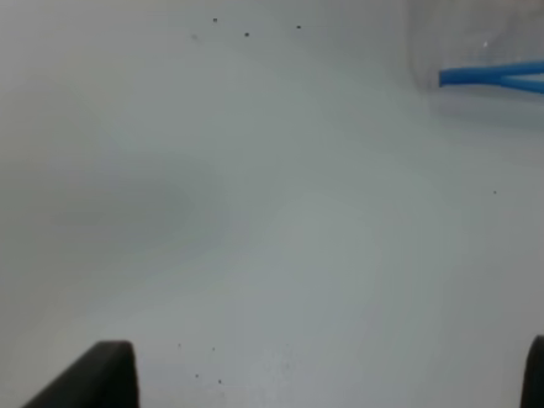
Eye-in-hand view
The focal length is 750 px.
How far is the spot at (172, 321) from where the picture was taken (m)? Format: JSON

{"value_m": 0.360}

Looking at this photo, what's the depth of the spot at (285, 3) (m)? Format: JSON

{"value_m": 0.493}

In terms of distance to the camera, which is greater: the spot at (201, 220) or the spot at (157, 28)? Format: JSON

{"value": "spot at (157, 28)"}

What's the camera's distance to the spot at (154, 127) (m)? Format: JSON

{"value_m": 0.434}

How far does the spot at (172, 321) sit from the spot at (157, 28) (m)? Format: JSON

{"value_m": 0.206}

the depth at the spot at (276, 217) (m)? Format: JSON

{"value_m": 0.397}

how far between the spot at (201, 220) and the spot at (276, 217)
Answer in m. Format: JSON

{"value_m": 0.040}

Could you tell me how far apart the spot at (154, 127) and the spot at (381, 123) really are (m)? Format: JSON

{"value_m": 0.131}

